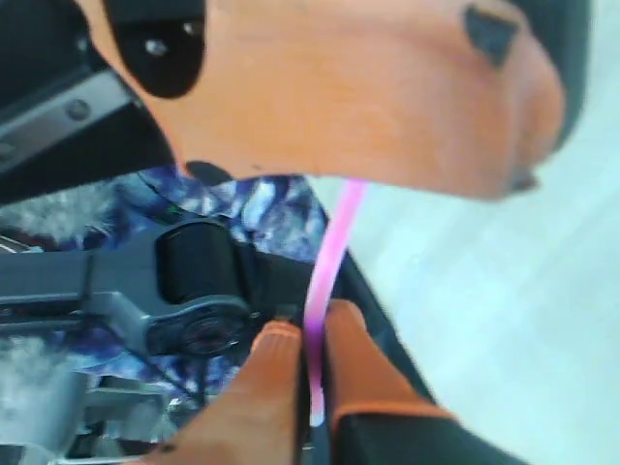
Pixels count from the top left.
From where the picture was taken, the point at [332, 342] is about 9.5 centimeters away.
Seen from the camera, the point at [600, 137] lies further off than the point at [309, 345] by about 20.6 centimeters.
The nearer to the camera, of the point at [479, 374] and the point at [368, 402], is the point at [368, 402].
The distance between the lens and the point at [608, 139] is 29.9 centimeters.
